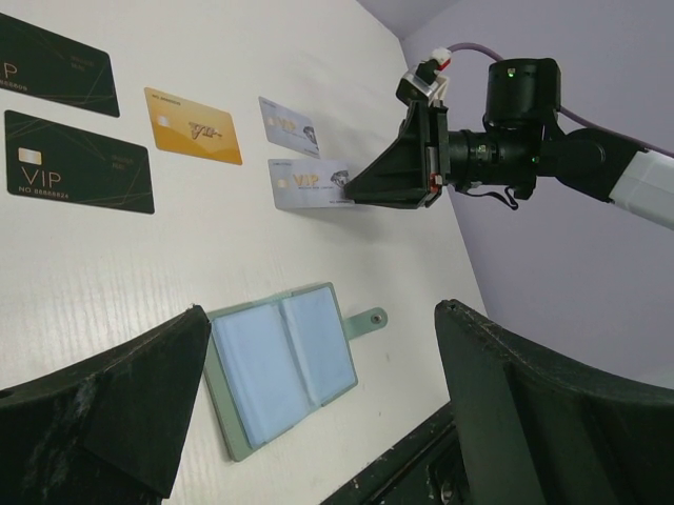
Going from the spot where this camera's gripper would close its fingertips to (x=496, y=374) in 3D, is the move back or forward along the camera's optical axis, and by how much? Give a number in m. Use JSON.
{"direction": "back", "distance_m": 0.057}

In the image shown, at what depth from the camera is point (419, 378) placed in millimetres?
514

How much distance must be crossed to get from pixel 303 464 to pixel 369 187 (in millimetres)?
262

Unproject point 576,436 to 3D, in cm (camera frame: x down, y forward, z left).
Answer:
(2.7, 6.2, -3.6)

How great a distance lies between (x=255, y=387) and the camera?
303 mm

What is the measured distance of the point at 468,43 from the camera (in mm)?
794

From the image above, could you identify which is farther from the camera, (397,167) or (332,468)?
(397,167)

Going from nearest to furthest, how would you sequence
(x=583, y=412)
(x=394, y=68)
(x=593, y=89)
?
(x=583, y=412), (x=593, y=89), (x=394, y=68)

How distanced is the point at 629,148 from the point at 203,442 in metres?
0.424

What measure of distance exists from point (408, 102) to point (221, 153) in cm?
23.0

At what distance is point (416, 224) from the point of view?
0.649m

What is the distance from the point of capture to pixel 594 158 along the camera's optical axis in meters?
0.376

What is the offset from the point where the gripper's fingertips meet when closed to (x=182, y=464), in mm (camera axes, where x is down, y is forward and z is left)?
(109, 104, 91)

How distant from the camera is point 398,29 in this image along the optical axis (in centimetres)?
85.7

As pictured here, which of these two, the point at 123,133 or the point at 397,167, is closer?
the point at 123,133

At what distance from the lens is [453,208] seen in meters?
0.818

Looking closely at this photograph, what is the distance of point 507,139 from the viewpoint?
0.409 meters

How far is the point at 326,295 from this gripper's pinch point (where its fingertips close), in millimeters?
248

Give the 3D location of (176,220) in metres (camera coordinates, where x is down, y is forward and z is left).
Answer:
(-0.028, 0.305, 0.121)

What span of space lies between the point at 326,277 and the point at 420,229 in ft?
0.908

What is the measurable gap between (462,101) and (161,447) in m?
0.871

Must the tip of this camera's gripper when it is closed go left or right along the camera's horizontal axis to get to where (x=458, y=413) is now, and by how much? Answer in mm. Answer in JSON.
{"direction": "right", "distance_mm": 42}

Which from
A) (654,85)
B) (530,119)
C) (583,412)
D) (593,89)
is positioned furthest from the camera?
(593,89)

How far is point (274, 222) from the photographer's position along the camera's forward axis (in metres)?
0.389

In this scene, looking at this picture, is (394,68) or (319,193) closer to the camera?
(319,193)

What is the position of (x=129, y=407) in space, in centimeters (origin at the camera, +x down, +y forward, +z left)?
(3.4, 9.2, 4.7)

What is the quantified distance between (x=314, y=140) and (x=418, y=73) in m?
0.139
